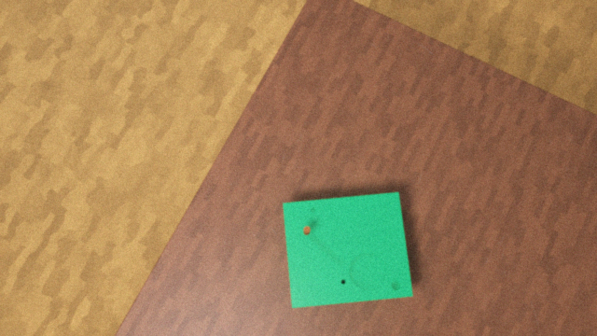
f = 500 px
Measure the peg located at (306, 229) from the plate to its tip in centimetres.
3.8cm

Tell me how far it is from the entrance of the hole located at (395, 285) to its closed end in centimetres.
0.6cm

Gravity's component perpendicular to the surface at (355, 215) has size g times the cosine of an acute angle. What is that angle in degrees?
0 degrees

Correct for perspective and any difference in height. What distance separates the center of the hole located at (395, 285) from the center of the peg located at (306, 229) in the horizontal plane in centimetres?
14.5cm

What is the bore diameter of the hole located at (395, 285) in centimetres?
1.2cm

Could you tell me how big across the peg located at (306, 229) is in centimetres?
0.9cm

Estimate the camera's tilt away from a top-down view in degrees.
12 degrees

